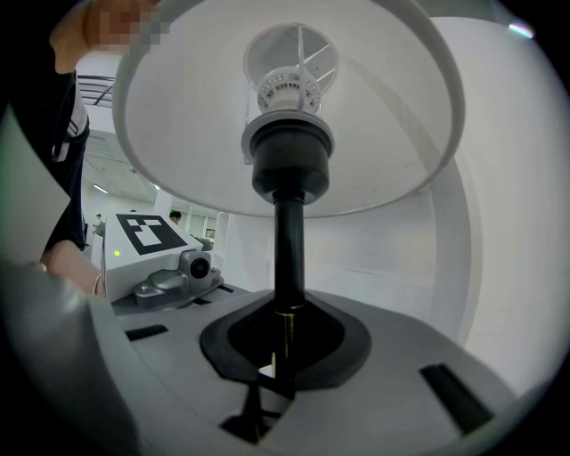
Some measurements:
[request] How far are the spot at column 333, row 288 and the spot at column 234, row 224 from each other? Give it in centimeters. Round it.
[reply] 46 cm
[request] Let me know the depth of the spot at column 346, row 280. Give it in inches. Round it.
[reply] 16 in
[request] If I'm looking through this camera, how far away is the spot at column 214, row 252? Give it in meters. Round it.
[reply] 0.69 m
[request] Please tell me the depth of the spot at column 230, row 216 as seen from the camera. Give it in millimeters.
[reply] 540 mm
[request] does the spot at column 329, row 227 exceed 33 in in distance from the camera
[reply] no
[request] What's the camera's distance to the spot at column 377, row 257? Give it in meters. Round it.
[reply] 0.35 m
